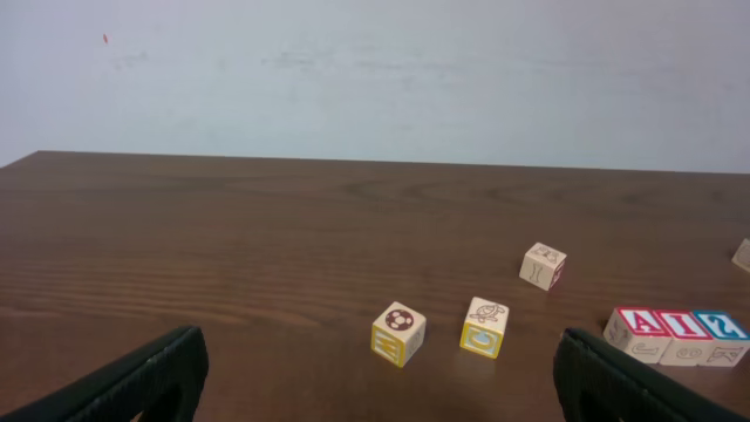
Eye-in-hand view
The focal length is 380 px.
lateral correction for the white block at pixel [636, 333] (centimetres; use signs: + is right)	+19.4
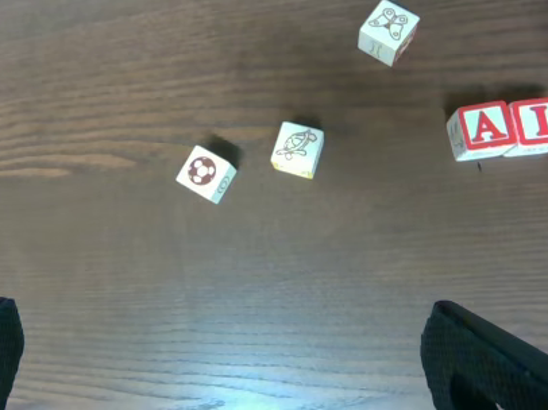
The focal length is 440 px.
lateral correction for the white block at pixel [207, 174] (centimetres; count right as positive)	-0.8
